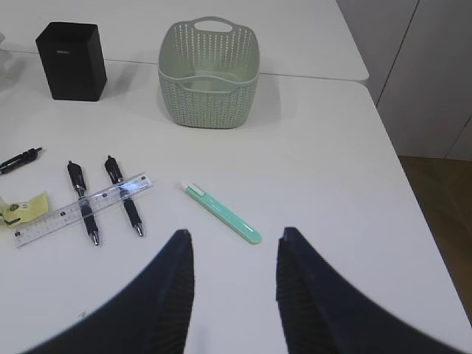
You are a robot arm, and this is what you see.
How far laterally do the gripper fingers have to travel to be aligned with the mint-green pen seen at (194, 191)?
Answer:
left by 4.5 cm
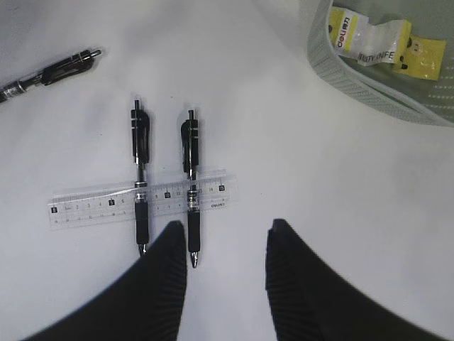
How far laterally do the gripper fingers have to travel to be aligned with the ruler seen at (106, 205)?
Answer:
left by 10.5 cm
